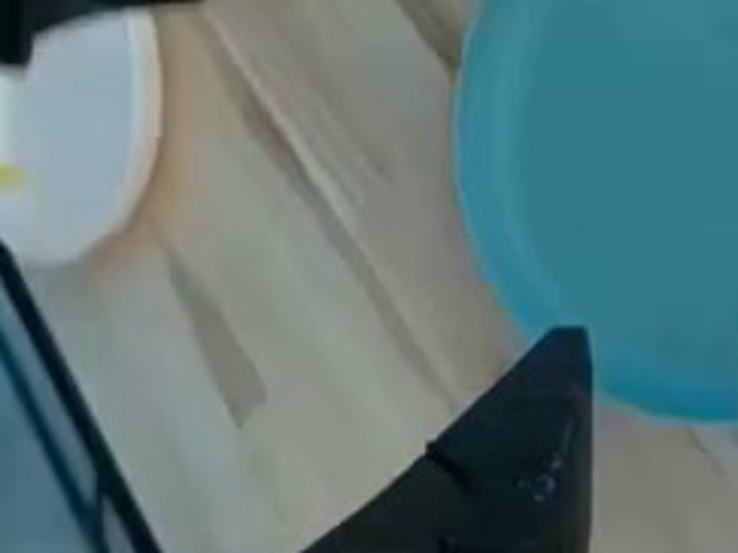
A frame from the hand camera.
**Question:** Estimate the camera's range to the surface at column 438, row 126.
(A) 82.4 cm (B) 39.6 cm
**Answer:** (B) 39.6 cm

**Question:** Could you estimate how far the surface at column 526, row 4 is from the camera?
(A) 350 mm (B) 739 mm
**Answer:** (A) 350 mm

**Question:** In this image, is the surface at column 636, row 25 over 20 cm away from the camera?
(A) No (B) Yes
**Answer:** (B) Yes

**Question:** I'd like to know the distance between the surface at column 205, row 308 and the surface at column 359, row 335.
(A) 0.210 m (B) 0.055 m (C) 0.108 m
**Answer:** (C) 0.108 m

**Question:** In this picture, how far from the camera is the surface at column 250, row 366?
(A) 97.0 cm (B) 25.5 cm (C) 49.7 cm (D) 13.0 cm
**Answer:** (C) 49.7 cm

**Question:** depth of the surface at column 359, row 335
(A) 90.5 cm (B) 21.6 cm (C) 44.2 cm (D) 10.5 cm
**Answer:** (C) 44.2 cm

